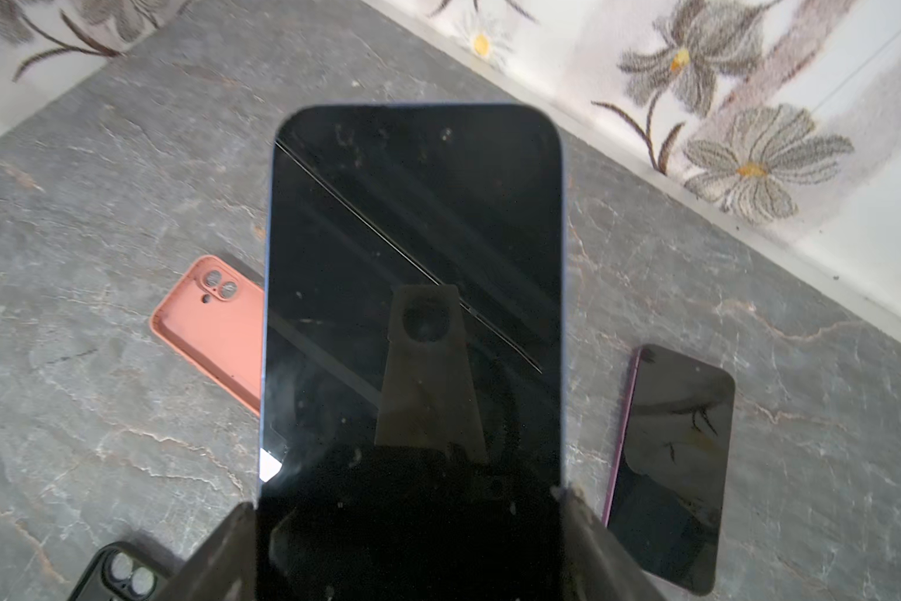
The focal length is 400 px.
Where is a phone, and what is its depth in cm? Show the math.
Pixel: (664, 505)
Endpoints: (615, 462), (726, 475)
Apparent size = √((726 − 615)² + (475 − 462)²) = 112 px
Actual size ≈ 7.4 cm
Depth = focal length × actual size ÷ apparent size = 400 × 7.4 ÷ 112 = 26.4 cm
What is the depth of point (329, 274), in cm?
9.5
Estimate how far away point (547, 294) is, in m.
0.091
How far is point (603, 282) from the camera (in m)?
0.335
